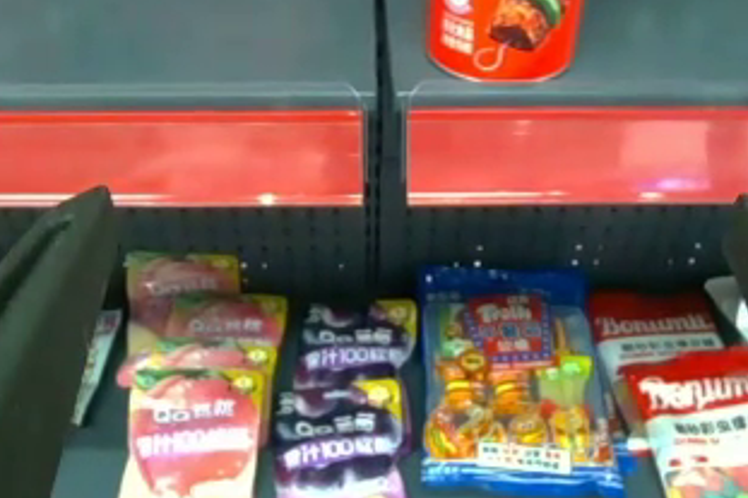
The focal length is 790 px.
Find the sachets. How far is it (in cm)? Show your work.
Position in the image: (330, 458)
Endpoints: (275, 429), (407, 432)
Size in pixels = √((407 − 275)² + (432 − 429)²) = 132 px
Real size ≈ 11.4 cm
Depth = focal length × real size / size in pixels = 790 × 11.4 / 132 = 68.2 cm
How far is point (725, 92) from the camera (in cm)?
32.3
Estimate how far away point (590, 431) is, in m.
0.651
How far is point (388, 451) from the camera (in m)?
0.654
